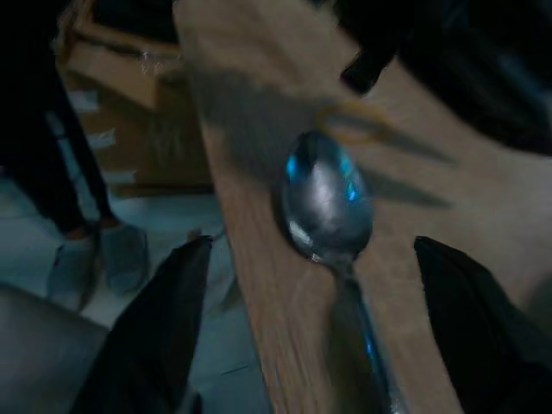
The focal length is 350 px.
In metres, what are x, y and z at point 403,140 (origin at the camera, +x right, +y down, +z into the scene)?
(0.081, -0.039, 0.220)

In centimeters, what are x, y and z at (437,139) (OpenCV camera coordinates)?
(10.4, -4.0, 22.3)

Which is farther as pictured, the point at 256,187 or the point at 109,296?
the point at 109,296

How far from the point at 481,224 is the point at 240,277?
0.414 ft

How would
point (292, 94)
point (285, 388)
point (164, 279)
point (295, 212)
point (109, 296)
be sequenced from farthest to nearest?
1. point (109, 296)
2. point (292, 94)
3. point (295, 212)
4. point (285, 388)
5. point (164, 279)

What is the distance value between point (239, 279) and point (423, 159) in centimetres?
13.4

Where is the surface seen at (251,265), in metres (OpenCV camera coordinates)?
(-0.011, 0.028, 0.155)

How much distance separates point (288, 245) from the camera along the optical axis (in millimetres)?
163

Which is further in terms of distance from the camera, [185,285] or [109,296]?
[109,296]

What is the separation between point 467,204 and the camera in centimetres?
18.8

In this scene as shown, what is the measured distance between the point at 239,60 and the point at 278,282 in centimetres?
19.1

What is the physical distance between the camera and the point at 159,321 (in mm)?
71

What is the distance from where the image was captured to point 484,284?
0.254ft

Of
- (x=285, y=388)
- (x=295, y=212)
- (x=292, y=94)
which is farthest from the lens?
(x=292, y=94)

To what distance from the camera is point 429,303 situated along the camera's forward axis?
95 mm

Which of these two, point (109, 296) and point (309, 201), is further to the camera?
point (109, 296)

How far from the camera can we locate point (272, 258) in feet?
0.52

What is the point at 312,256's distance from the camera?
0.16 meters

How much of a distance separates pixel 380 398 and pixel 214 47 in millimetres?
267

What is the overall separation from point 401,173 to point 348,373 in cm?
11.7

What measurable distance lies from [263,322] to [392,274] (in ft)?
0.20

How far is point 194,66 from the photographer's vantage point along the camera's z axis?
0.26m

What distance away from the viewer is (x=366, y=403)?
0.12m
